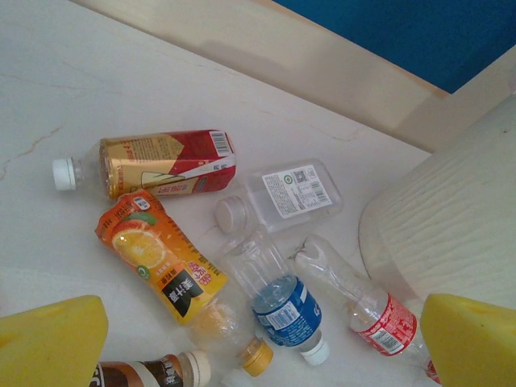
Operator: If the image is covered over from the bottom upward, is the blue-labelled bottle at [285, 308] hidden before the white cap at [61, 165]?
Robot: yes
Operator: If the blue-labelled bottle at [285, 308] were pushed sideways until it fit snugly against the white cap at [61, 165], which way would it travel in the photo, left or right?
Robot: left
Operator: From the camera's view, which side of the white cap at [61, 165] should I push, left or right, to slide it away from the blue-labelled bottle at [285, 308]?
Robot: right
